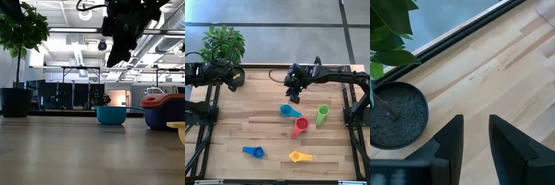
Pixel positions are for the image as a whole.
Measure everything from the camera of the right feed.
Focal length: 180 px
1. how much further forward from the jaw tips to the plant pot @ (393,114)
approximately 18.3 centimetres
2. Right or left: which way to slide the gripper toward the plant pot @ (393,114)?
left
